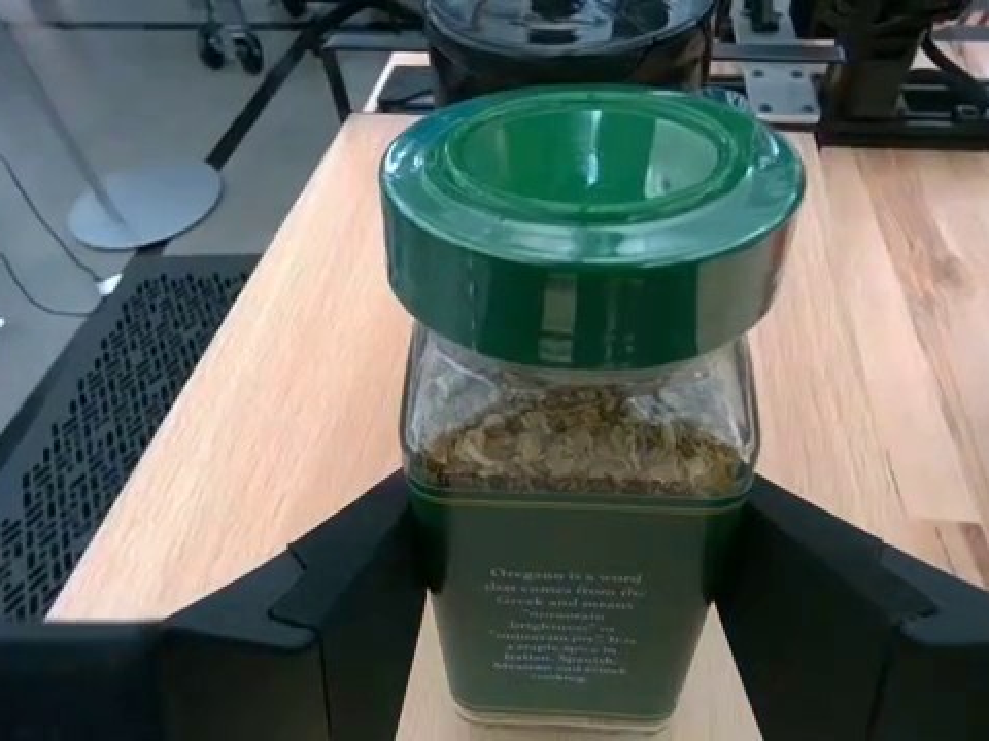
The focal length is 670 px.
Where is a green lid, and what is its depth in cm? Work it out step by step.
Pixel: (662, 233)
Endpoints: (386, 227), (786, 227)
Size in the image = 786 - 386 = 400 px
Physical size ≈ 3.8 cm
Distance from the camera = focal length * physical size / size in the image = 670 * 3.8 / 400 = 6.4 cm
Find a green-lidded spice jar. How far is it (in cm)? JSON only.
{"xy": [612, 357], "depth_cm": 6.1}
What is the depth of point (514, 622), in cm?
9.2
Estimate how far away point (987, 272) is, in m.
0.422
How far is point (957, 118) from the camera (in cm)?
49.9
